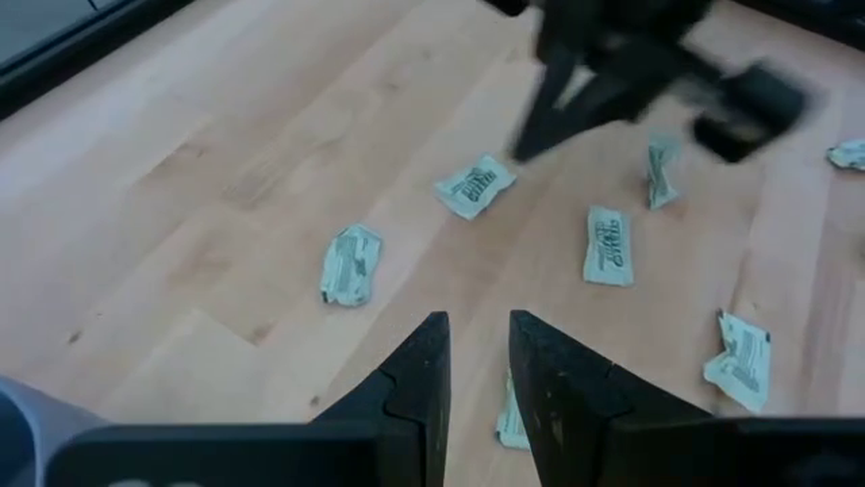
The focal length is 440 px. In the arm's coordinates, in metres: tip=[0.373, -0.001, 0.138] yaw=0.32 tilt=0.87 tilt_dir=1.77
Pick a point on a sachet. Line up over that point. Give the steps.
Sachet: pixel (473, 183)
Where the gripper would land: (420, 415)
Gap right in the image ≈ 0.035 m
Gap up in the image ≈ 0.156 m
Image right, in the arm's axes = (cos(yaw), sin(yaw)) = (cos(0.32), sin(0.32)) = (0.949, 0.315)
Image up, in the arm's axes = (-sin(yaw), cos(yaw)) = (-0.315, 0.949)
Move = gap right · image right + gap up · image up = 0.035 · (0.949, 0.315) + 0.156 · (-0.315, 0.949) = (-0.016, 0.159) m
Target = tip + move = (0.373, -0.001) + (-0.016, 0.159) = (0.357, 0.158) m
Length of the move = √((-0.016)² + 0.159²) = 0.160 m
Already lined up (within 0.02 m)? 0.160 ≥ 0.02, so no
